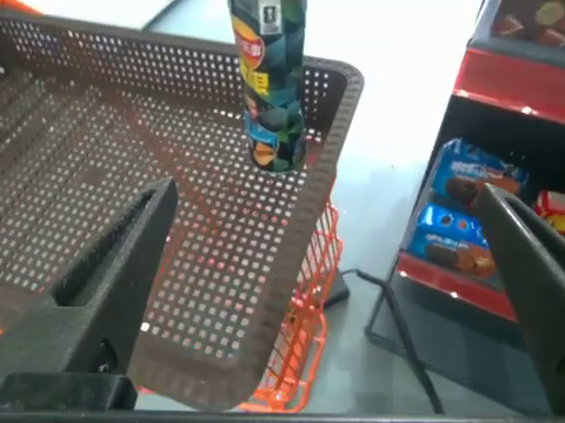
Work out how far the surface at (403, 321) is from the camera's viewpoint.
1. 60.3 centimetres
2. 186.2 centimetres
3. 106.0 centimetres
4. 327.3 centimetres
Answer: 3. 106.0 centimetres
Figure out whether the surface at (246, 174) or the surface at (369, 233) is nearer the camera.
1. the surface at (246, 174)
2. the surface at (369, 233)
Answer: 1. the surface at (246, 174)
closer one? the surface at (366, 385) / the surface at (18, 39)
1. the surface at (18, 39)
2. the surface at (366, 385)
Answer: 1. the surface at (18, 39)
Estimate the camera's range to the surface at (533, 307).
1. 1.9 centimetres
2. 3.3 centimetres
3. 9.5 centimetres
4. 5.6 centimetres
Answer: 3. 9.5 centimetres
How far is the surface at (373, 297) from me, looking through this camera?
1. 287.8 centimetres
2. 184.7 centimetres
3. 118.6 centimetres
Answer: 3. 118.6 centimetres
